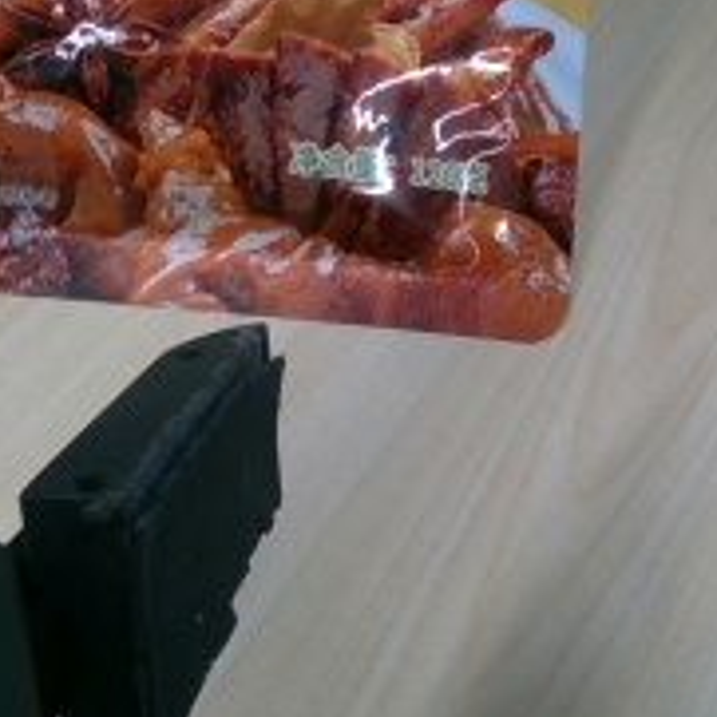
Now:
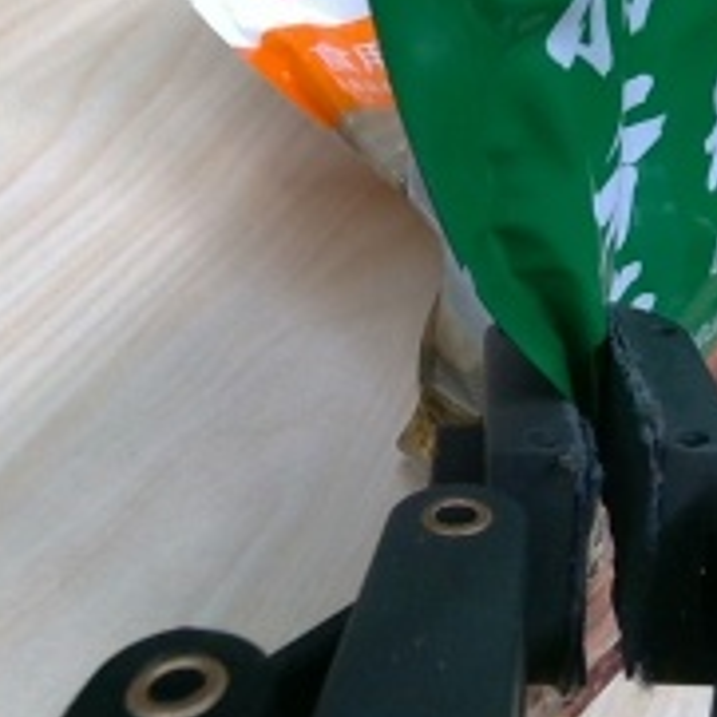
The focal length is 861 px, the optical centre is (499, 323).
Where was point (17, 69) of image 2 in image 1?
out of view
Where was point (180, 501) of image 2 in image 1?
hidden
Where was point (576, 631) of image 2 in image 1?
on the gripper
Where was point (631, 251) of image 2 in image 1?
out of view
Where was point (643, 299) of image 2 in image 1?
out of view
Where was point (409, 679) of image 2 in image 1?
on the gripper
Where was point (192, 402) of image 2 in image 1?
out of view
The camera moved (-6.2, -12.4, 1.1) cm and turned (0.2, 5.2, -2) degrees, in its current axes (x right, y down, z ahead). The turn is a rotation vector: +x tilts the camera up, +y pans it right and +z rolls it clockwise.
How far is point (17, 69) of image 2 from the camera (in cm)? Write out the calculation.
In image 1: out of view, so can't triangulate
Depth ≈ 27.5 cm
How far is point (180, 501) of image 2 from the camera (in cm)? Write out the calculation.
In image 1: hidden, so can't triangulate
Depth ≈ 20.6 cm
